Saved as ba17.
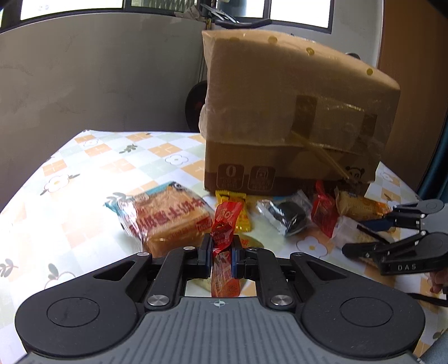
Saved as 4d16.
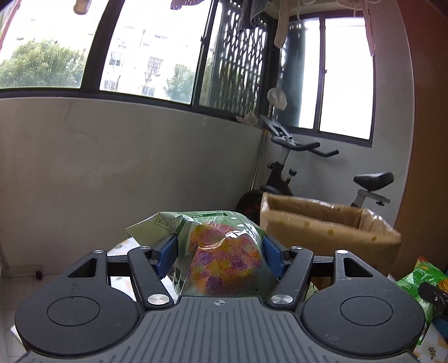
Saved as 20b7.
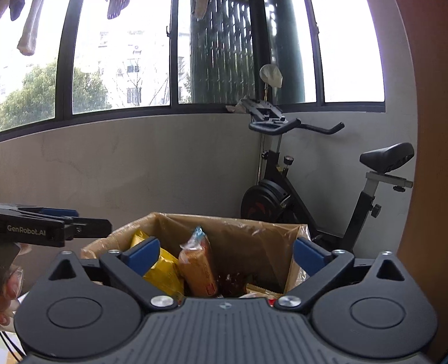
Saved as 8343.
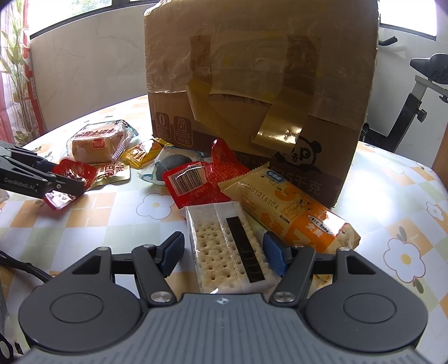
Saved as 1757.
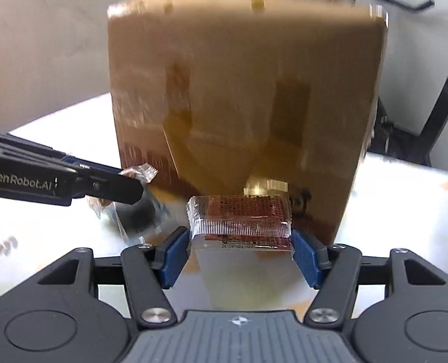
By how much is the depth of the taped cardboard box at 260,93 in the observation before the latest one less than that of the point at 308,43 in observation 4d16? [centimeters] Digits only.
129.7
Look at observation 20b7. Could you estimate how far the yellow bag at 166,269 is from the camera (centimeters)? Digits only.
28.0
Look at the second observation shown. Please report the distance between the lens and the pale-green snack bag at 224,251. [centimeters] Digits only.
11.5
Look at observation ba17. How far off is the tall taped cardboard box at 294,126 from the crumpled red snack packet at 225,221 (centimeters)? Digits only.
16.5
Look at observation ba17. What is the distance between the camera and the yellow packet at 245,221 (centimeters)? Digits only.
25.5
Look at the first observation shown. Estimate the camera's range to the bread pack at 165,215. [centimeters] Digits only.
20.4
